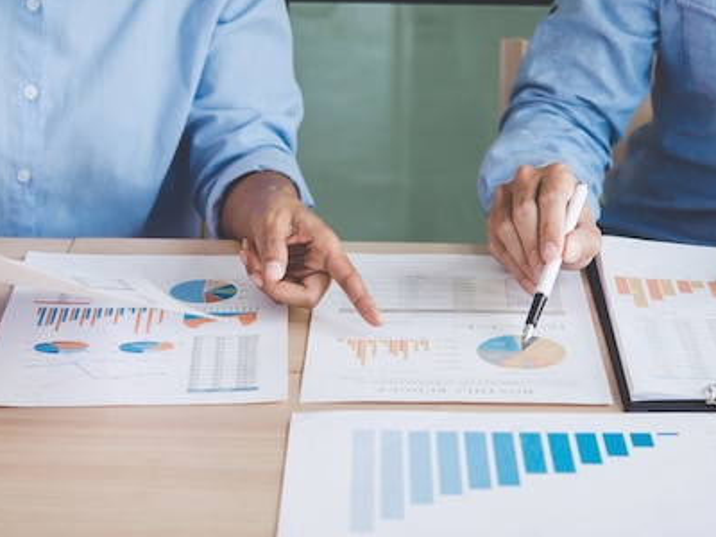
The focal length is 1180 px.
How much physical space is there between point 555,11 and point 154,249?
25.8 inches

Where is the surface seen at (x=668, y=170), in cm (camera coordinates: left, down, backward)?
(-45, -14, -168)

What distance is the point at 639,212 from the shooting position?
5.69 ft

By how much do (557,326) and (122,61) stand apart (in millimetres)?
662

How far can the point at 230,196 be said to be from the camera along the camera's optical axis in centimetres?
146

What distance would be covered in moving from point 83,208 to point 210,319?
44cm

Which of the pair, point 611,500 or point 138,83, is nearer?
point 611,500

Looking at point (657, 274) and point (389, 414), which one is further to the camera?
point (657, 274)

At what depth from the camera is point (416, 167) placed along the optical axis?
112 inches

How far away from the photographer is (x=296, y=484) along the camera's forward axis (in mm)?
925

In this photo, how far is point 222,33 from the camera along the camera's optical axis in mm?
1526

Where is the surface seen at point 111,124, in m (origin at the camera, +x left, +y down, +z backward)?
(0.31, -0.18, -1.49)

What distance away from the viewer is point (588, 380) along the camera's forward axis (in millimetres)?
1061

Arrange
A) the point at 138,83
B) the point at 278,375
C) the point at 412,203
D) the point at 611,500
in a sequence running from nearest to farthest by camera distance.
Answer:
the point at 611,500 → the point at 278,375 → the point at 138,83 → the point at 412,203

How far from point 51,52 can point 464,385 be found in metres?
0.72

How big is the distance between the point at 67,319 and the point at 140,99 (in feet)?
1.41

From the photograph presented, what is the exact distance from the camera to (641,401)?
1026 mm

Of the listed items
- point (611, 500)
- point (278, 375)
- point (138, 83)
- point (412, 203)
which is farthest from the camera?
point (412, 203)

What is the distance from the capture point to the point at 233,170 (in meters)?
1.47

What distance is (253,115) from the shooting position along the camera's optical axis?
1540mm

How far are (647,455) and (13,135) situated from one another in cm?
89

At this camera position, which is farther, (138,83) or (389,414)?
(138,83)

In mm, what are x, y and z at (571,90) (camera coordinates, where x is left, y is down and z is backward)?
(-284, -236, -1556)
